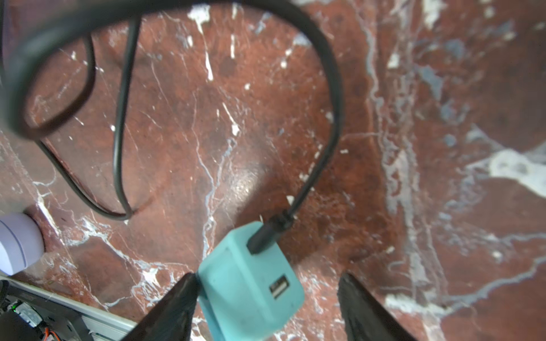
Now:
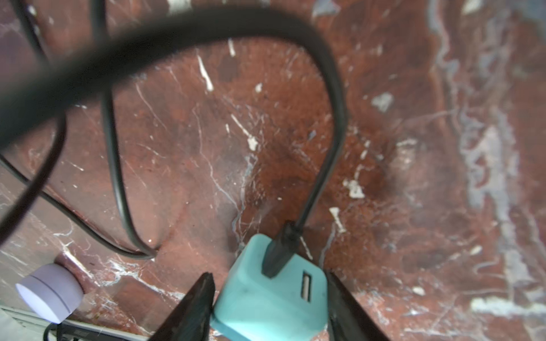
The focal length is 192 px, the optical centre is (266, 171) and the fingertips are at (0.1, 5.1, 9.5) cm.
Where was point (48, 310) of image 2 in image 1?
[5, 258]
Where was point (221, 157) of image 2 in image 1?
[208, 136]
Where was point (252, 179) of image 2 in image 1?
[230, 160]
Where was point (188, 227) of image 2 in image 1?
[166, 195]
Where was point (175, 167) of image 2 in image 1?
[167, 137]
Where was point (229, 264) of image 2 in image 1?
[196, 236]
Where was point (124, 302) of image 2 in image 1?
[84, 266]
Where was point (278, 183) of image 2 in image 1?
[250, 167]
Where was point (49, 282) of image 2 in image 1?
[14, 229]
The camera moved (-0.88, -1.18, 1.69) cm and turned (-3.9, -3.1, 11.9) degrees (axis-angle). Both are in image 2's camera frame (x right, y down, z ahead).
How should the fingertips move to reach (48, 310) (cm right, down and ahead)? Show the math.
Match in image 1: (5, 258)
Lens distortion: small, but non-square pixels can throw off triangulation
Estimated depth ≈ 17.6 cm
Right of the camera ≈ -20.1 cm
Down from the camera ≈ 11.9 cm
Offset = (right, down, depth) − fingertips = (-20.1, 11.9, 17.6) − (0.1, 5.1, 9.5) = (-20.2, 6.8, 8.1) cm
Would the fingertips close on that exact spot? no
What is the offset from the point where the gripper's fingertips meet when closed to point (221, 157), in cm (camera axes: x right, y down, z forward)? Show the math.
Match in image 1: (208, 136)
Lens distortion: small
Without the rotation = (208, 136) rotated by (3.9, 3.1, -11.9) degrees = (211, 135)
Shift in y = 135 − 157 = -22 px
Pixels from centre = 135 − 171 = -36 px
Depth = (focal length × move down − pixels from centre × move ahead) ÷ shift = (192 × (-1.18) − (-36) × 1.69) ÷ (-22) = (-226.56 − (-60.84)) ÷ (-22) = -165.72 ÷ (-22) = 7.5 cm
Right of the camera = (x − centre x) × depth ÷ focal length = (221 − 266) × 7.5 ÷ 192 = -1.8 cm
Down from the camera = (y − centre y) × depth ÷ focal length = (157 − 171) × 7.5 ÷ 192 = -0.5 cm
Offset = (right, down, depth) − fingertips = (-1.8, -0.5, 7.5) − (0.1, 5.1, 9.5) = (-1.9, -5.6, -2.0) cm
Would the fingertips close on that exact spot? no
